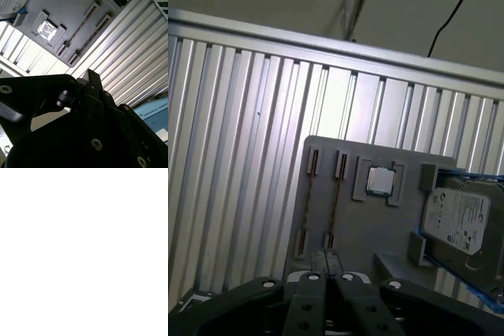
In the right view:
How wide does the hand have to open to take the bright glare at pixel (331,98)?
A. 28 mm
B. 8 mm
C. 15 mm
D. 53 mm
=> A.
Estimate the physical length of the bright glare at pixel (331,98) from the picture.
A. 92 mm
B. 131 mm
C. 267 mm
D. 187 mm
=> A.
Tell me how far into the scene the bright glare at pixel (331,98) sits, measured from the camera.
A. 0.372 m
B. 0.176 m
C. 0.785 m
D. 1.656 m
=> A.
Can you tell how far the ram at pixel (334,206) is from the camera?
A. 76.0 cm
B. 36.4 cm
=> B.
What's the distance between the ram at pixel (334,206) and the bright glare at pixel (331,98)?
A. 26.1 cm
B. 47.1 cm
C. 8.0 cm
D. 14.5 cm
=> D.
